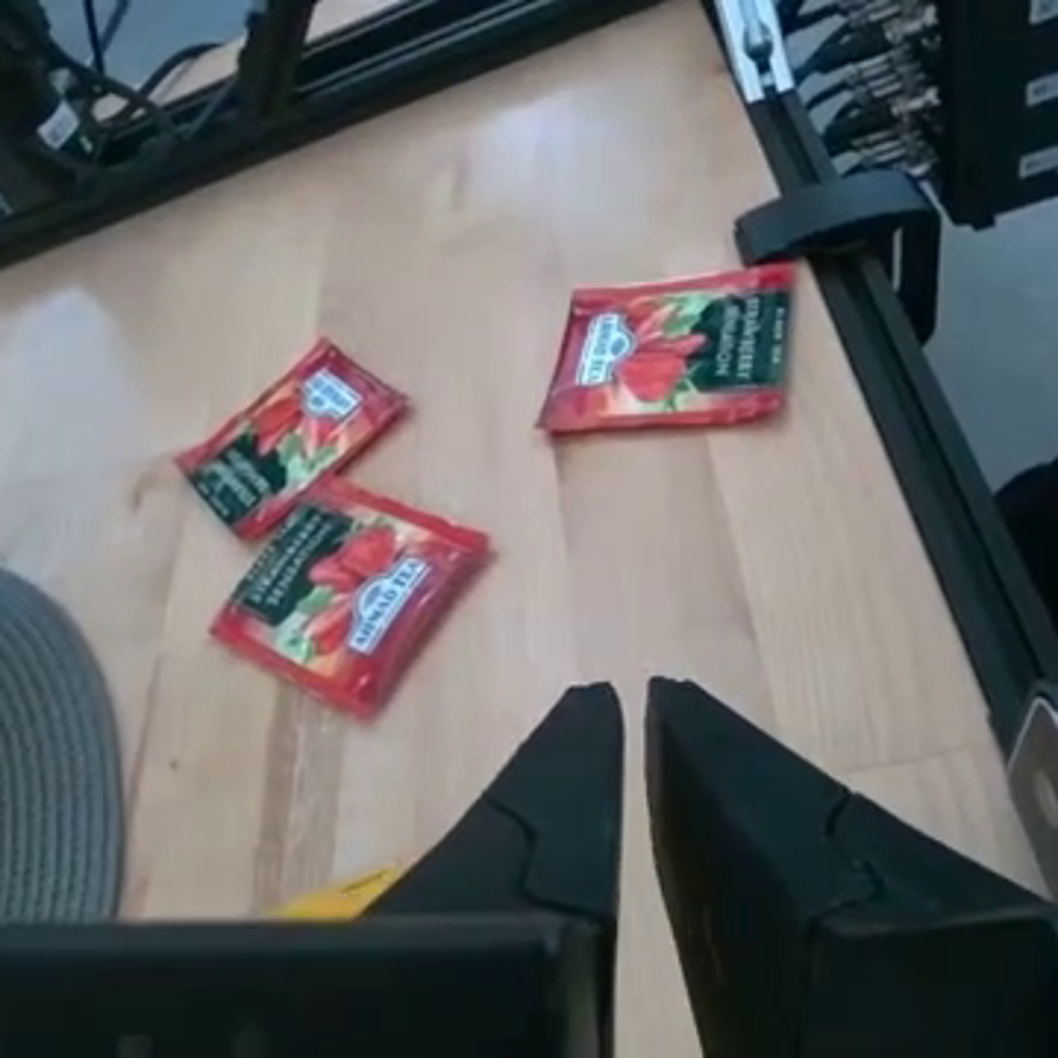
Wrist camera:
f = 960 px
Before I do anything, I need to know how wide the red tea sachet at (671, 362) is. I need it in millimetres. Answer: I'd estimate 72 mm.
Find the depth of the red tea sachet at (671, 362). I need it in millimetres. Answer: Roughly 295 mm from the viewpoint.
